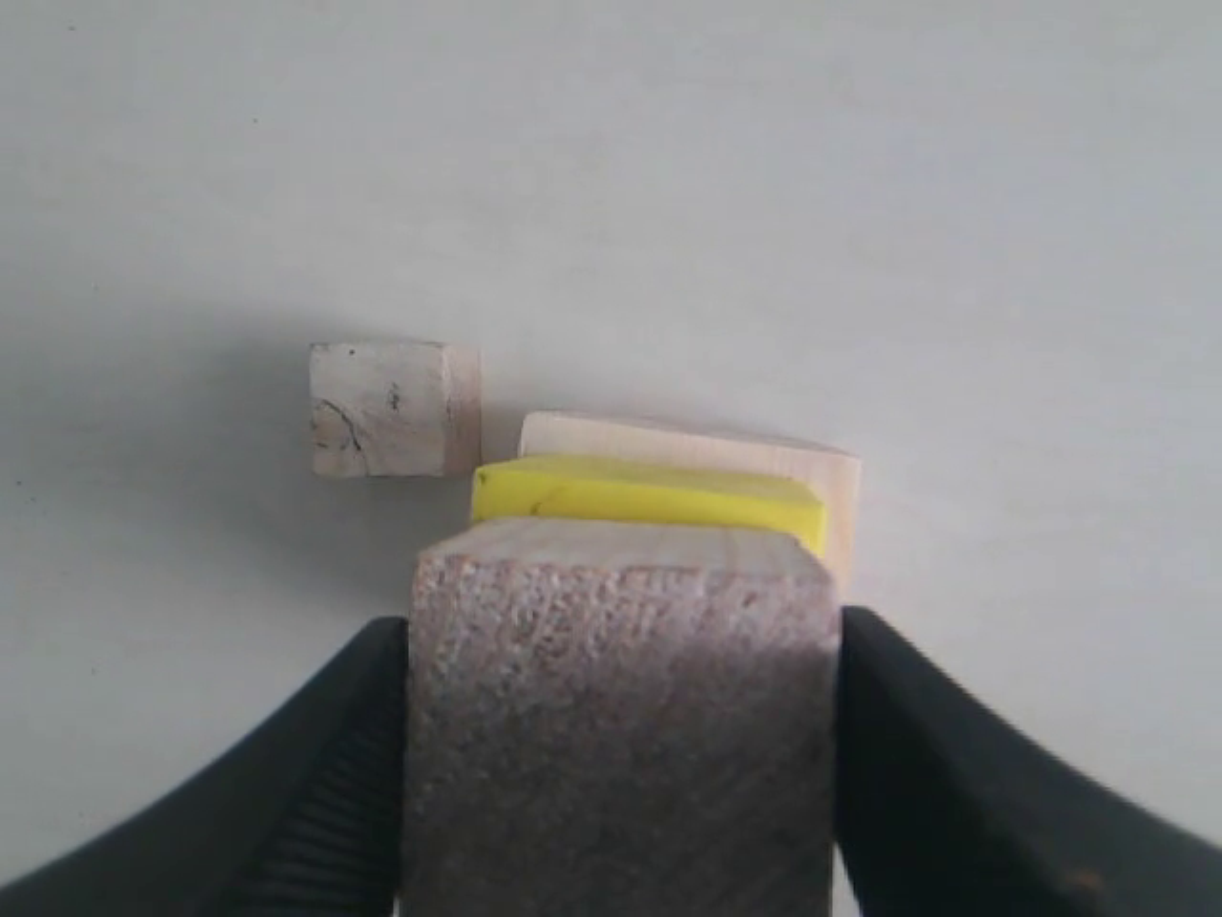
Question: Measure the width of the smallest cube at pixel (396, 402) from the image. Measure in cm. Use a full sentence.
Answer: For the smallest cube at pixel (396, 402), the width is 5.1 cm.

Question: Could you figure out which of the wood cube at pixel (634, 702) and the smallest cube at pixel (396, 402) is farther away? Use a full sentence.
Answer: Ranking the wood cube at pixel (634, 702) and the smallest cube at pixel (396, 402) by depth, the farther comes out as the smallest cube.

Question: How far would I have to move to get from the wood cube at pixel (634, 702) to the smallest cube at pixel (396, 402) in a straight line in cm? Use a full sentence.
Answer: The smallest cube at pixel (396, 402) lies at a distance from the wood cube at pixel (634, 702) of about 19.3 cm.

